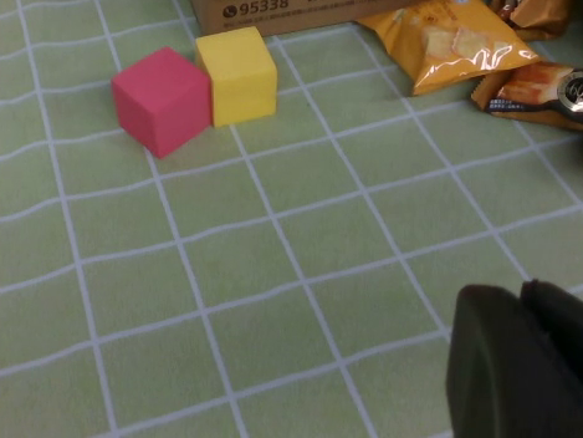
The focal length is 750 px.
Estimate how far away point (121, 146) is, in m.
0.412
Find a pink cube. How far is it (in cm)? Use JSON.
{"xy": [163, 92], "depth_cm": 38.7}
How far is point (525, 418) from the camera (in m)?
0.075
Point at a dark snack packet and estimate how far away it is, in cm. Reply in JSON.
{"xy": [556, 95], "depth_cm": 39.6}
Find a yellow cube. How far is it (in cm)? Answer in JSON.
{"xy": [238, 64], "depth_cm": 40.1}
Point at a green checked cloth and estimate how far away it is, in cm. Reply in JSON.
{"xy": [36, 279], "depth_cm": 35.6}
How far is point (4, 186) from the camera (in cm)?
39.5
